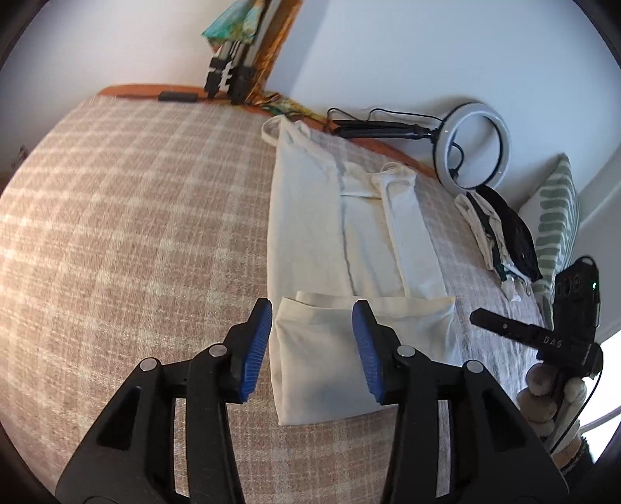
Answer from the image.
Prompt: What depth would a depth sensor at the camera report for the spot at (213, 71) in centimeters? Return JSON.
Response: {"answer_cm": 27.9}

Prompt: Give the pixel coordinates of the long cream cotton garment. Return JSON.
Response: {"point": [349, 233]}

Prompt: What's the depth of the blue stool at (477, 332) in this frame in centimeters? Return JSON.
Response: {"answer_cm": null}

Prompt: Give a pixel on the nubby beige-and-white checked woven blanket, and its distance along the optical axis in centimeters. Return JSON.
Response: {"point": [127, 217], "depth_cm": 16.5}

